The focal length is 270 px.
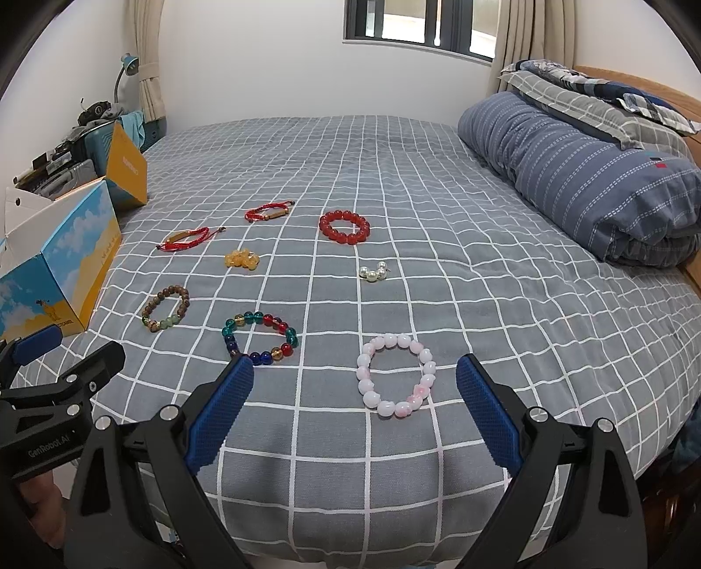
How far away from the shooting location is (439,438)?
15.9cm

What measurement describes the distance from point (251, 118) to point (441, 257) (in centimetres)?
122.0

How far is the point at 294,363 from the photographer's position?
8.04 inches

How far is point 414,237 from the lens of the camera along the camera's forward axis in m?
0.355

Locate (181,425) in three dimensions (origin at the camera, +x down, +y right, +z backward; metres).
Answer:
(0.043, -0.054, -0.061)

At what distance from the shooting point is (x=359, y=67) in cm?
90.9

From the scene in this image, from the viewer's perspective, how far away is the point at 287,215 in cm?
40.1

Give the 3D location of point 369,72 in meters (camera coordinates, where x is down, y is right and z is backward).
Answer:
(-0.944, 0.055, -0.924)

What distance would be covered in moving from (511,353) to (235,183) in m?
0.602

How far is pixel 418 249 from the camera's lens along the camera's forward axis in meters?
0.335

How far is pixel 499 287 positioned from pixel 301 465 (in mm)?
273

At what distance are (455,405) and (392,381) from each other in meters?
0.053

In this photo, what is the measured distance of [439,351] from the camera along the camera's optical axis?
0.223 metres

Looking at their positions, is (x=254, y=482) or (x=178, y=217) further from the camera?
(x=178, y=217)

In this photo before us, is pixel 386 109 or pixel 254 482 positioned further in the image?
pixel 386 109

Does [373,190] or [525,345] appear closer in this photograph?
[525,345]

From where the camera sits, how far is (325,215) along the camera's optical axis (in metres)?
0.383
